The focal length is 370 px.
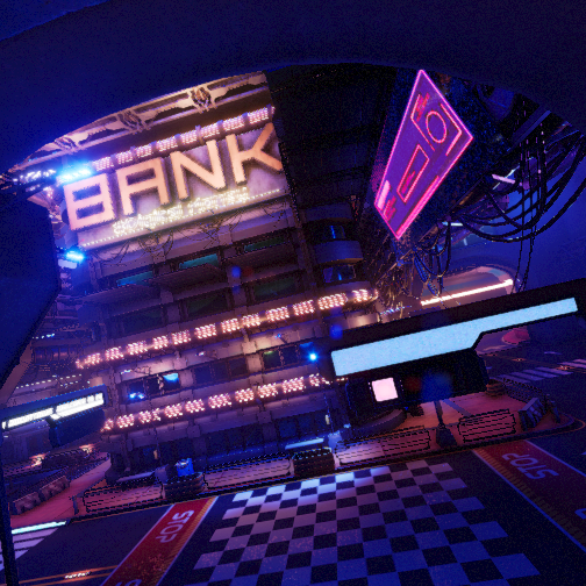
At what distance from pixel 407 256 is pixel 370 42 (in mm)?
20865

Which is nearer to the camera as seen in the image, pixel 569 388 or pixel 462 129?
pixel 462 129

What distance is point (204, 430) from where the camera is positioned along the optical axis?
2499 cm

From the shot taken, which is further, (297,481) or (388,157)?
(297,481)

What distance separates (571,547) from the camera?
10838 millimetres

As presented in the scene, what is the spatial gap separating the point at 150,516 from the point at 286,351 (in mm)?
12306

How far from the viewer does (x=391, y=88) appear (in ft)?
44.6

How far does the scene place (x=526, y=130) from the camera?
8.72 meters

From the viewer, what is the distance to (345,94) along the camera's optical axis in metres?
14.0

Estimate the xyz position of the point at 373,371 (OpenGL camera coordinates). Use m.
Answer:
(1.60, -1.57, -7.45)

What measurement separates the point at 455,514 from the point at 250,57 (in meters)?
15.6

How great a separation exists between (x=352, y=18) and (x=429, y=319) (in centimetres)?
517

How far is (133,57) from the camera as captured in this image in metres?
5.48

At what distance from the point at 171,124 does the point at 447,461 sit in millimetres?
30263

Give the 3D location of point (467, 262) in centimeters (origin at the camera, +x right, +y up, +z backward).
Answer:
(2192, 383, -4772)

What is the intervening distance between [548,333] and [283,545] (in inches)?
1670

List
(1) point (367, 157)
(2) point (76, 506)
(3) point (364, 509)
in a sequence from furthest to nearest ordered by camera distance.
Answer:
(2) point (76, 506) → (1) point (367, 157) → (3) point (364, 509)

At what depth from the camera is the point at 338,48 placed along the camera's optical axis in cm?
578

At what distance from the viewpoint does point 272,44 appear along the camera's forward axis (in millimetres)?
5722

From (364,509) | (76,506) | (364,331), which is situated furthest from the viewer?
(76,506)

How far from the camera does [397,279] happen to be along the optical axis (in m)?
31.6

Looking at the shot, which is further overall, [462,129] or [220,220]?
[220,220]

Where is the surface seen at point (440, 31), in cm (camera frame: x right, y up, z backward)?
(199, 354, -518)
